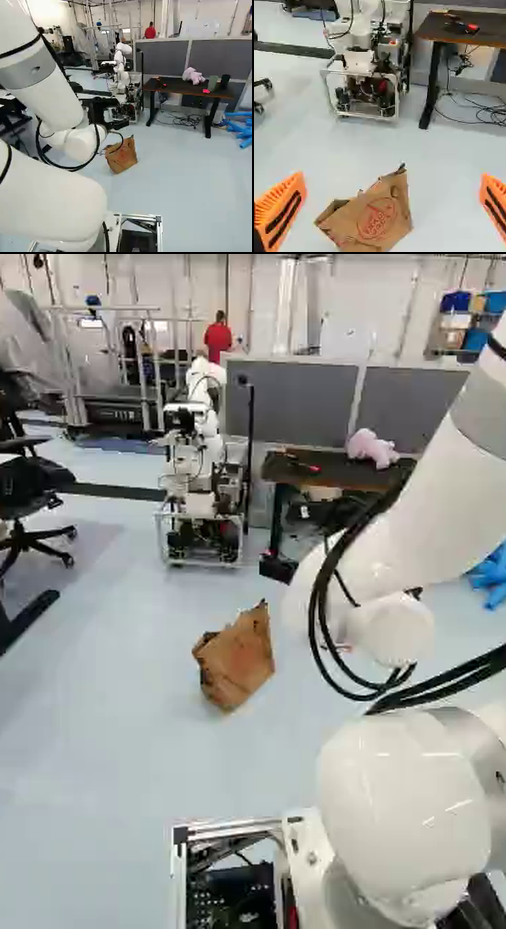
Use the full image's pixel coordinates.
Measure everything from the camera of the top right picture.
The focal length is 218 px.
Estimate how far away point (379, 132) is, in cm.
151.0
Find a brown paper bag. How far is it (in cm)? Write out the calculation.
Position in the image: (377, 226)
Edges: (338, 247), (407, 184)
Size in the image = sqrt((407 - 338)^2 + (247 - 184)^2) = 93 px
Actual size ≈ 33.4 cm
Distance from the camera = focal length * actual size / size in the image = 218 * 33.4 / 93 = 78.3 cm
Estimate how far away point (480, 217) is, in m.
1.06
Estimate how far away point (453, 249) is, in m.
0.94
